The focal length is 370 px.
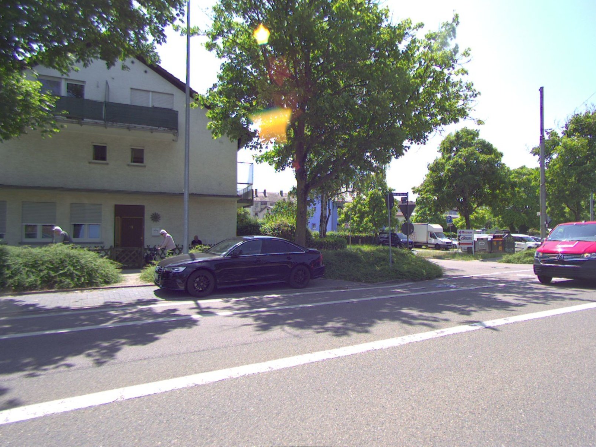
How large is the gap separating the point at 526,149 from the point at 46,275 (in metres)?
29.2

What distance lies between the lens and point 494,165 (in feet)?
88.6

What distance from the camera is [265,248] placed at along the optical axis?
11.8m

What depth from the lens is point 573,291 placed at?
8932 mm

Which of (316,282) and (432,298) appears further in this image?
(316,282)

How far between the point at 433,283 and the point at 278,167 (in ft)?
29.8

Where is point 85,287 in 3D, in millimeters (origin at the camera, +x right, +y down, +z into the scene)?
(-5476, 1597, 9571)

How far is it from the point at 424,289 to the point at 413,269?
3374 millimetres

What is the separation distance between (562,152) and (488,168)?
14.8ft

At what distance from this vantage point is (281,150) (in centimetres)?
1571

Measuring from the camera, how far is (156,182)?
59.5 ft

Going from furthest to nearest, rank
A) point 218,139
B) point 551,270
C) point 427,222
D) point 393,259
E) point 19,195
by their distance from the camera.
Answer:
1. point 427,222
2. point 218,139
3. point 19,195
4. point 393,259
5. point 551,270

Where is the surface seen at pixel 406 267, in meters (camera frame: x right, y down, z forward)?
(3.90, 1.54, 13.13)

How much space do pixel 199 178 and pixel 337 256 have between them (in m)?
8.74

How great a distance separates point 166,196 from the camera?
60.1 feet

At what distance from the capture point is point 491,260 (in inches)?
834

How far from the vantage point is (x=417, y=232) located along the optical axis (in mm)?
47349

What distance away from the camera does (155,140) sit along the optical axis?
18.1 m

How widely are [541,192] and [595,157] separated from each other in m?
4.07

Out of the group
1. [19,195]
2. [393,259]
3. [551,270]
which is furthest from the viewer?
[19,195]

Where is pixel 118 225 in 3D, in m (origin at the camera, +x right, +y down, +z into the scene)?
(-8.44, 0.11, 17.49)

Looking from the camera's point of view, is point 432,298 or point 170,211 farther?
point 170,211

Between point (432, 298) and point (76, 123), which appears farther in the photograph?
point (76, 123)
